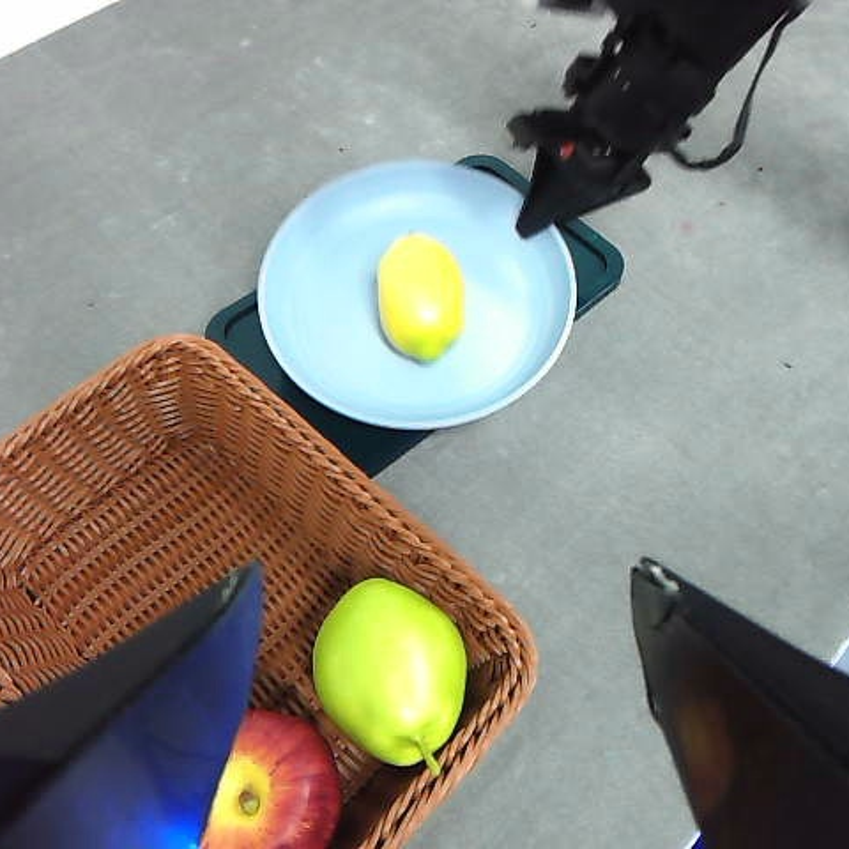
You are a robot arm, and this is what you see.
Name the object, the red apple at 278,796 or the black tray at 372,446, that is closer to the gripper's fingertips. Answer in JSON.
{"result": "red apple"}

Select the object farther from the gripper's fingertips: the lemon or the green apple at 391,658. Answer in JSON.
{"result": "lemon"}

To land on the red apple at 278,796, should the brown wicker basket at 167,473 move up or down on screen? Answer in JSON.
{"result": "down"}

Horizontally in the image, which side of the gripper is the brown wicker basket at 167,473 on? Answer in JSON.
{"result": "left"}

